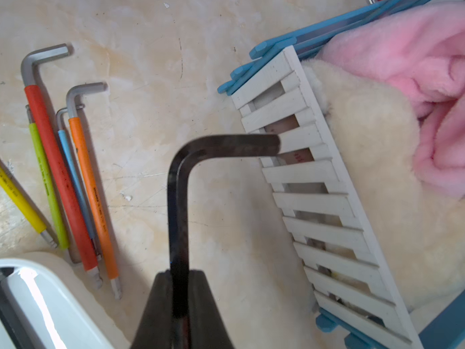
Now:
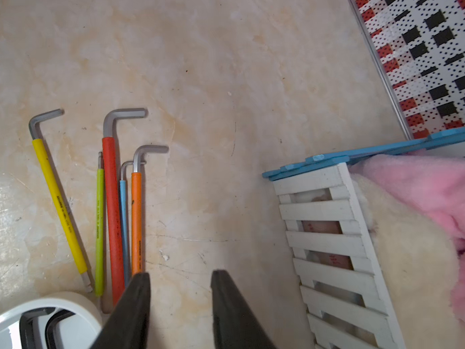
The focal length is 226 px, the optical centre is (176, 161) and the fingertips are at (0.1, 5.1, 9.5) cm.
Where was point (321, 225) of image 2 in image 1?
[281, 126]
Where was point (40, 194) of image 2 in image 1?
out of view
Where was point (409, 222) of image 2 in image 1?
[364, 93]
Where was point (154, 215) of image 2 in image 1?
[107, 159]
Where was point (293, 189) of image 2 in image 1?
[250, 96]
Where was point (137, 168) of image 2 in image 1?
[74, 113]
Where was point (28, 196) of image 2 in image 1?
out of view
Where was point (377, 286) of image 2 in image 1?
[335, 169]
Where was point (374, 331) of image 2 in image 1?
[339, 212]
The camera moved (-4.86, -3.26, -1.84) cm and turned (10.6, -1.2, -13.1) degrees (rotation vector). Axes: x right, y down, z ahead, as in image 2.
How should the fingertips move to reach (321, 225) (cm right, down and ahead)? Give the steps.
Same point in image 1: (281, 126)
Lens distortion: small
Corrected for the turn = (281, 126) rotated by (-10.6, 1.2, 13.1) degrees = (287, 193)
Parallax in x = 287 - 321 = -34 px
Pixels from centre = 287 - 176 = 111 px
Depth = (focal length * move right - pixels from centre * move ahead) / parallax = (226 * (-4.86) - 111 * (-1.84)) / (-34) = (-1098.36 - (-204.24)) / (-34) = -894.12 / (-34) = 26.3 cm
Right of the camera ≈ 16.7 cm
Down from the camera ≈ 7.0 cm
From the fingertips = (right, down, depth) - fingertips = (16.7, 7.0, 26.3) - (0.1, 5.1, 9.5) = (16.6, 1.9, 16.8) cm
Would closing now pinch that exact spot? no
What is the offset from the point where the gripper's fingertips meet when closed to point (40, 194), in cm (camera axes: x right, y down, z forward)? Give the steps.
Same point in image 1: out of view, so can't triangulate
Depth by eye ≈ 24.2 cm
Right of the camera ≈ -14.7 cm
Down from the camera ≈ 3.2 cm
From the fingertips = (right, down, depth) - fingertips = (-14.7, 3.2, 24.2) - (0.1, 5.1, 9.5) = (-14.8, -1.9, 14.7) cm
Would closing now pinch that exact spot? no
